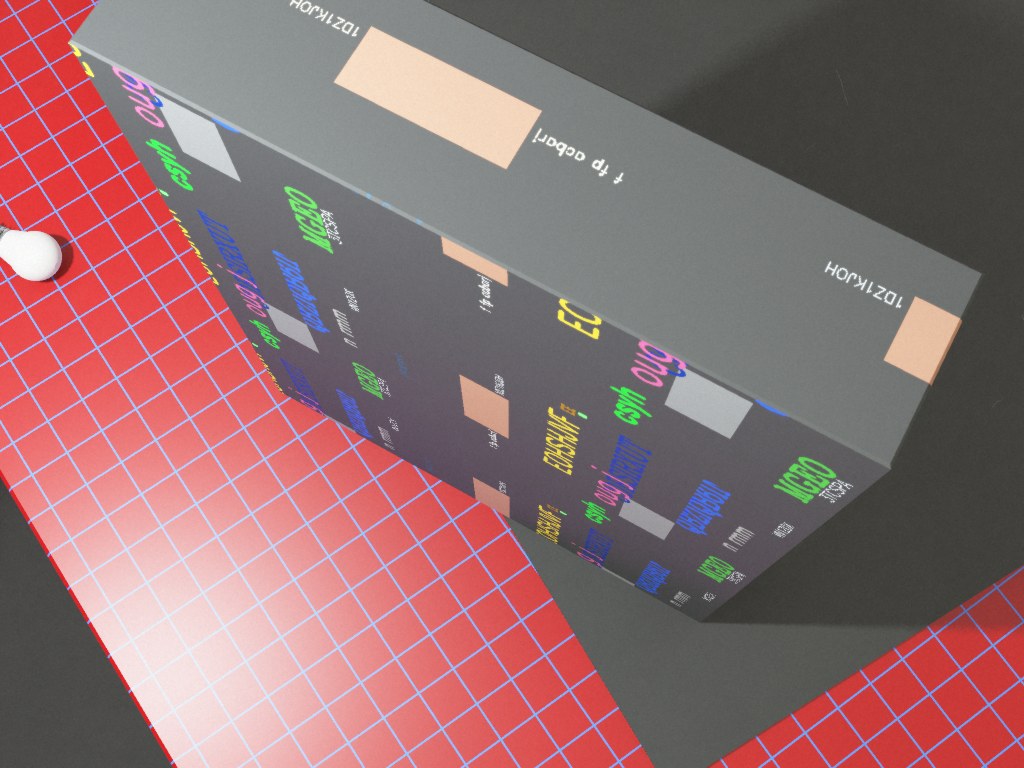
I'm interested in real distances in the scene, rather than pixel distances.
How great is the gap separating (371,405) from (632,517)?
0.12m

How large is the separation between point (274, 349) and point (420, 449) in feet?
0.25

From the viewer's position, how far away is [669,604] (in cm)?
55.7

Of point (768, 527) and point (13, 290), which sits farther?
point (13, 290)

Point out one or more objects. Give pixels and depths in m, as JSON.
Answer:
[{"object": "box", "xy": [532, 278], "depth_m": 0.289}]

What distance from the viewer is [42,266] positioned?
1.937 feet

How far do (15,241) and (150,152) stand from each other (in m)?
0.27

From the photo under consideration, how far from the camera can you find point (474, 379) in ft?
1.28

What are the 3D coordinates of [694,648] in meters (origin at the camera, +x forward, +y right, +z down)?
(0.556, 0.079, 0.115)

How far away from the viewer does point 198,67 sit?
0.999 feet

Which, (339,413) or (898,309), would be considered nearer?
(898,309)

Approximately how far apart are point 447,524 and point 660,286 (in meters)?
0.30

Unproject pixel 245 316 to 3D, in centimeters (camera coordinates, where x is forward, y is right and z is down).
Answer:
(48.1, -10.0, -2.5)

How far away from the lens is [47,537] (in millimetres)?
572

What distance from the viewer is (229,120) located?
300 millimetres

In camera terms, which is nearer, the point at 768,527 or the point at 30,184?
the point at 768,527

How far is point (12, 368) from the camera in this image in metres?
0.59

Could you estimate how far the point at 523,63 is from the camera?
30.5cm
